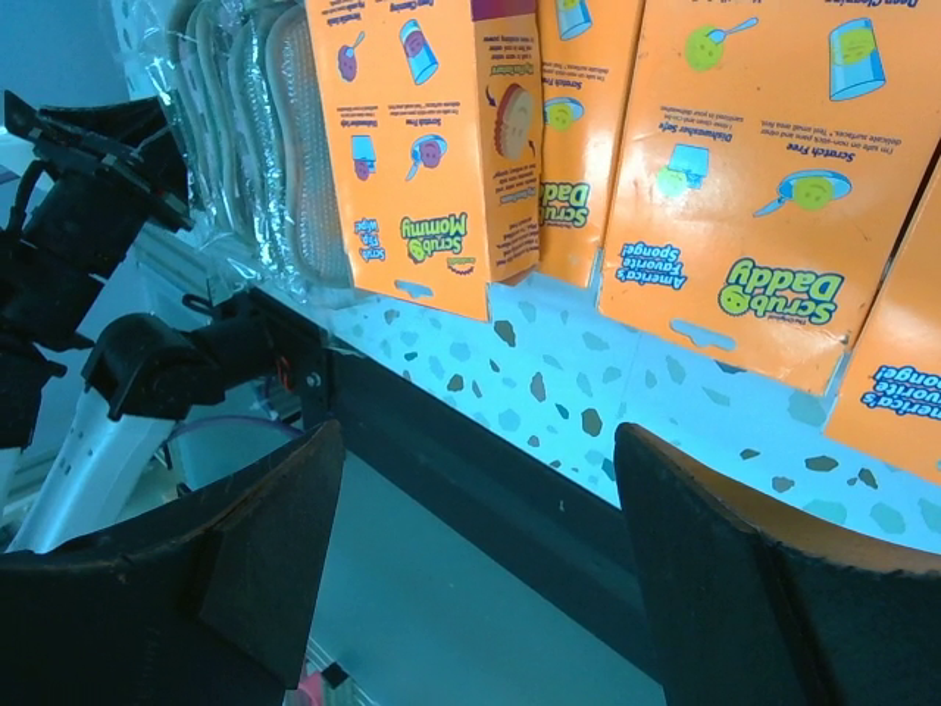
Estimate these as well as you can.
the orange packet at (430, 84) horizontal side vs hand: Left.
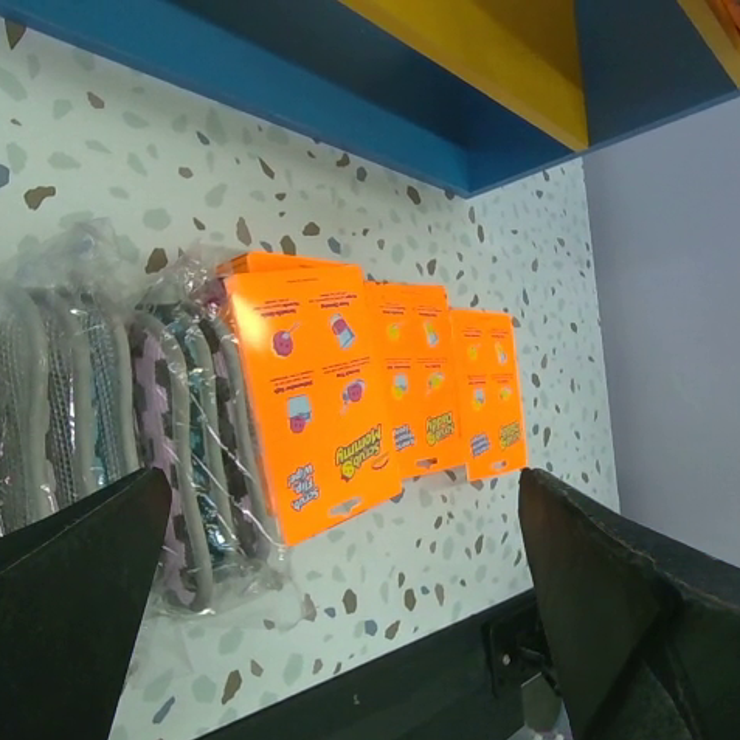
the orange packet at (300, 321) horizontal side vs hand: Left.
